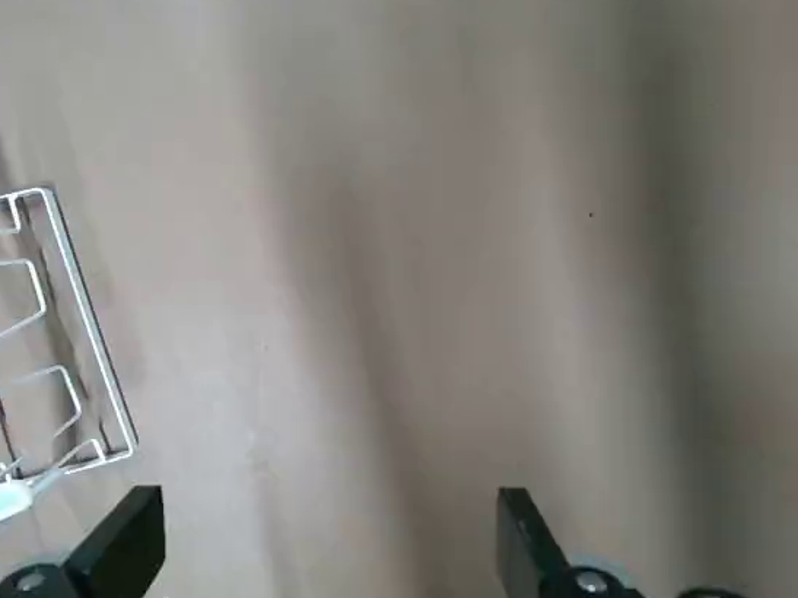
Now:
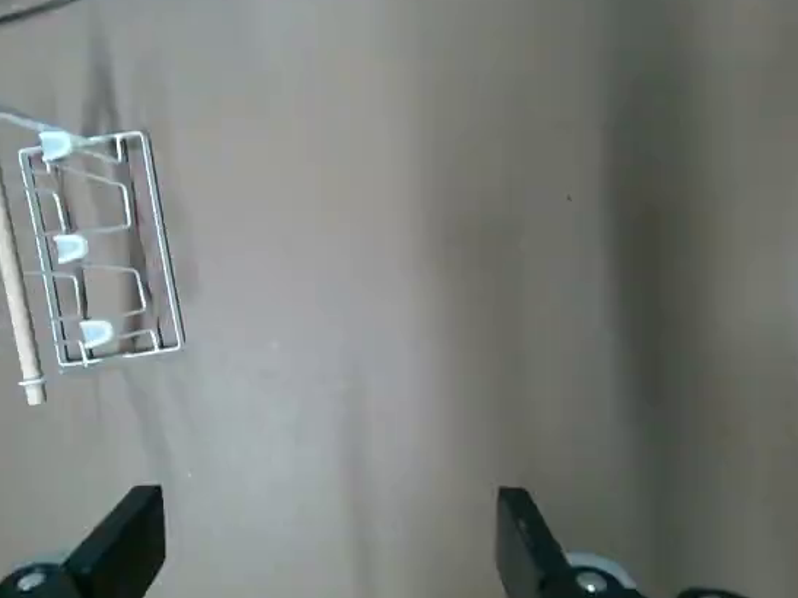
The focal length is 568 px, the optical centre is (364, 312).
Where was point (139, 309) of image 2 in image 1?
[73, 417]
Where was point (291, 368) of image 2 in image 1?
[276, 458]
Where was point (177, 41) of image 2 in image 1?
[73, 61]
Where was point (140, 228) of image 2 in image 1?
[59, 308]
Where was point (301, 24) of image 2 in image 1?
[235, 23]
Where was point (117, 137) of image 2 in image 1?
[10, 197]
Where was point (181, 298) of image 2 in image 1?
[125, 386]
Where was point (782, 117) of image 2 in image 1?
out of view
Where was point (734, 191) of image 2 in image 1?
[783, 183]
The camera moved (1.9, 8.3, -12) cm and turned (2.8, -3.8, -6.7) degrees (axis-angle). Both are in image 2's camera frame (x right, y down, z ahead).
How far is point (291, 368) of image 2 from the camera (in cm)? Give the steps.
Match in image 1: (276, 458)
Lens distortion: small
With the camera's turn undone = (276, 458) rotated by (-2.8, 3.8, 6.7) degrees = (295, 477)
Disparity in y = 477 - 368 = 109 px
Pixels from centre = 477 - 312 = 165 px
Depth = (focal length * move down - pixels from centre * move ahead) / disparity = (568 * 8.3 - 165 * (-12)) / 109 = (4714.4 - (-1980)) / 109 = 6694.4 / 109 = 61.4 cm
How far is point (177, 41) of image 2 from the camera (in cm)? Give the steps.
Match in image 1: (73, 61)
Lens distortion: small
With the camera's turn undone = (73, 61) rotated by (-2.8, 3.8, 6.7) degrees = (152, 72)
Disparity in y = 72 - 41 = 31 px
Pixels from centre = 72 - 312 = -240 px
Depth = (focal length * move down - pixels from centre * move ahead) / disparity = (568 * 8.3 - (-240) * (-12)) / 31 = (4714.4 - 2880) / 31 = 1834.4 / 31 = 59.2 cm
